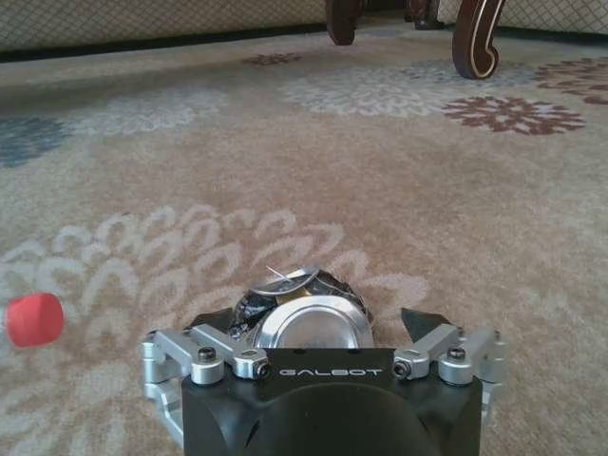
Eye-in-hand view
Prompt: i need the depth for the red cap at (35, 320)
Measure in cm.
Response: 22.0

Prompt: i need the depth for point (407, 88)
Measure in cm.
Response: 78.5

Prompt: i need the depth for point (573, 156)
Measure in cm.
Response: 46.5

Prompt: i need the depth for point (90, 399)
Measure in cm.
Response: 22.0

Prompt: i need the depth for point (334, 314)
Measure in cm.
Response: 19.6

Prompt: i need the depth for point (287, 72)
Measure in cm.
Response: 100.0

